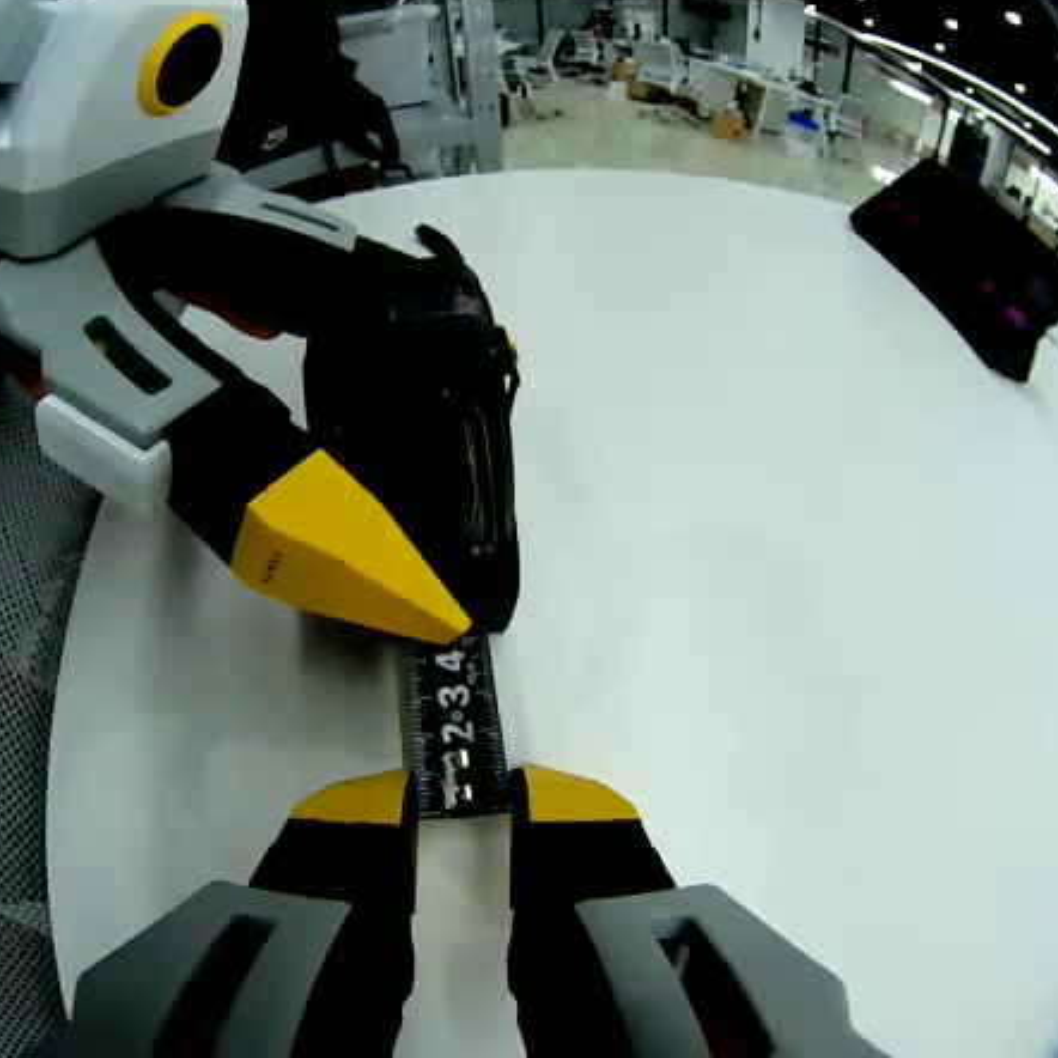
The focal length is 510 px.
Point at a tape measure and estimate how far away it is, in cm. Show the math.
Pixel: (451, 721)
Endpoints: (404, 733), (500, 722)
Size in the image = √((500 − 404)² + (733 − 722)²) = 97 px
Physical size ≈ 2.3 cm
Depth = focal length × physical size ÷ size in the image = 510 × 2.3 ÷ 97 = 12.1 cm
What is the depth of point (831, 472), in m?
0.17
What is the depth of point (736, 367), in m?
0.21
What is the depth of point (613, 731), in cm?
12.7
